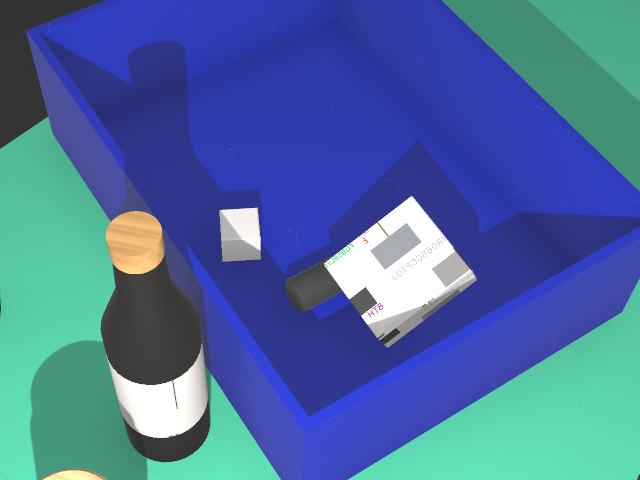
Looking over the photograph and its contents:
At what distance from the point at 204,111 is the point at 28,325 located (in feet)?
0.82

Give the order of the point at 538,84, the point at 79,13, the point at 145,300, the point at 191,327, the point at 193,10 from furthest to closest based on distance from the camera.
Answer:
the point at 538,84 > the point at 193,10 > the point at 79,13 > the point at 191,327 > the point at 145,300

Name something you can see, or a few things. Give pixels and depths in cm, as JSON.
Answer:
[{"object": "bottle", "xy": [154, 345], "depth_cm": 60.3}]

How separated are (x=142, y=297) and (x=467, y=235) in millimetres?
349

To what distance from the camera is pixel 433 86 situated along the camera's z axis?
89.4cm

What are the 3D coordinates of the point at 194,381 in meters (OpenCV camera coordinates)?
(-0.080, 0.090, 0.656)

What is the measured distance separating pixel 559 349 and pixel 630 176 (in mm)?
195

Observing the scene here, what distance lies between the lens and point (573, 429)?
2.462 ft

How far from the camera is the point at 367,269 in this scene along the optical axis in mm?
751

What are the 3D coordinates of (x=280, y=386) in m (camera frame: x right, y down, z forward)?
(-0.024, 0.089, 0.628)

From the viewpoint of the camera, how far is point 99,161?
77.7 centimetres

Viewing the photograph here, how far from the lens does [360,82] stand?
0.94m

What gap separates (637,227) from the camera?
736mm

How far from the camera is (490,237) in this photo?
84.5 cm

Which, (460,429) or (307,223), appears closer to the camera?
(460,429)

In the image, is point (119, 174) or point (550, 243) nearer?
point (119, 174)

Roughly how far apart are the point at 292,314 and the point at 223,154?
0.17 metres

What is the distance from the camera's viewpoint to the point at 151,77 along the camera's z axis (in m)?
0.91
